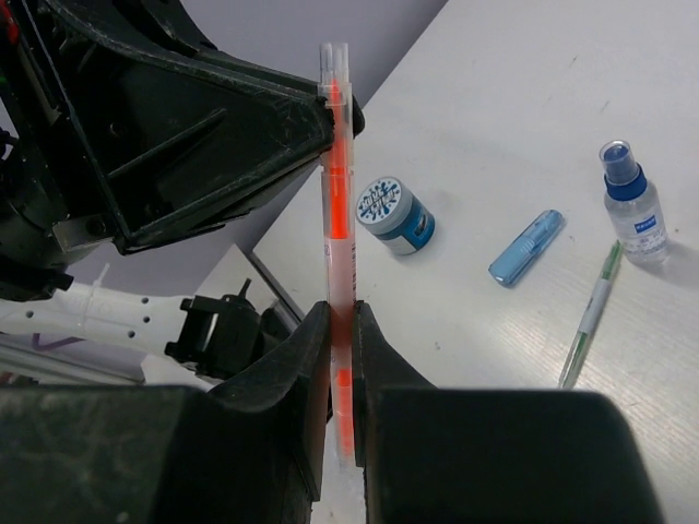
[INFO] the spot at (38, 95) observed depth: 14.4cm
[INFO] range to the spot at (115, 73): 14.0cm
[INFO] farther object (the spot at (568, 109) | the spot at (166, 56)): the spot at (568, 109)
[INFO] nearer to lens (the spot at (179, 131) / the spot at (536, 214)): the spot at (179, 131)
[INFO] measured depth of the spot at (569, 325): 35.3cm
